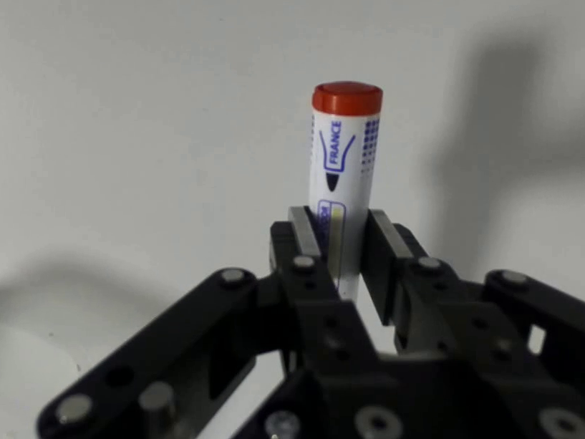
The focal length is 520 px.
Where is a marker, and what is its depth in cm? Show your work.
Pixel: (345, 101)
Opposite edges: (309, 186), (369, 192)
Apparent size = √((369 − 309)² + (192 − 186)²) = 60 px
Physical size ≈ 1.8 cm
Depth = focal length × physical size ÷ apparent size = 520 × 1.8 ÷ 60 = 15.6 cm
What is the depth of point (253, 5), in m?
0.203
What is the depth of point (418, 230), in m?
0.235
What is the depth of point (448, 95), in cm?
21.3
